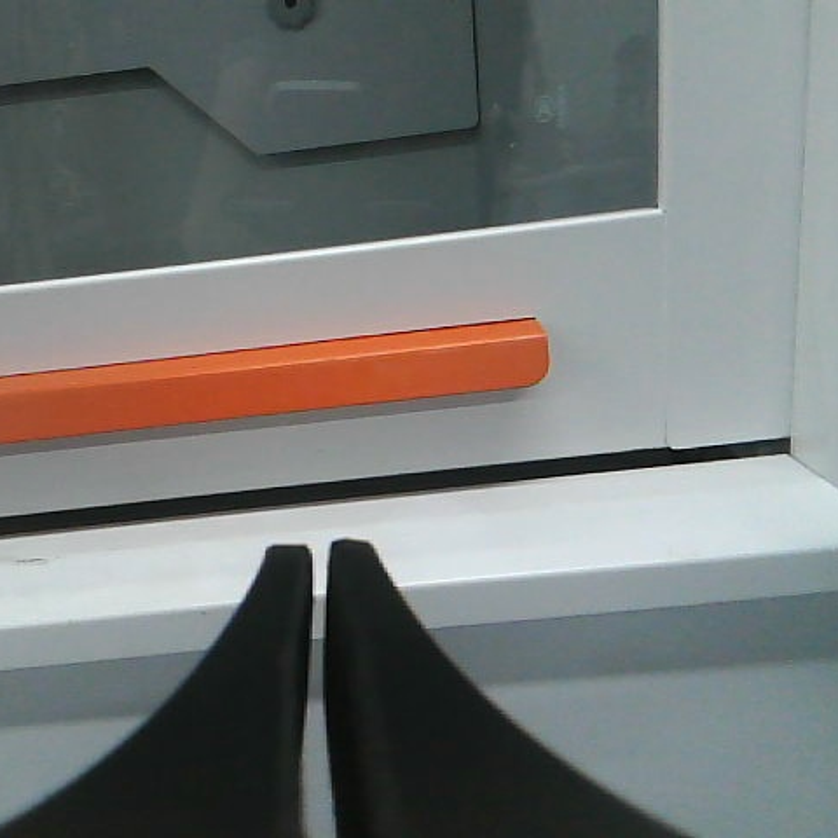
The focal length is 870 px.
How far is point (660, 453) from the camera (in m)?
0.387
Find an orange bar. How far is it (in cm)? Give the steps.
Pixel: (489, 357)
Opposite edges: (149, 361), (156, 426)
Span in the image = sqrt((156 - 149)^2 + (426 - 361)^2) = 65 px
Actual span: about 2.7 cm
Distance = focal length * actual span / span in the image = 870 * 2.7 / 65 = 36.1 cm
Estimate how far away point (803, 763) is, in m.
0.333
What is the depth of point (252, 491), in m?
0.394
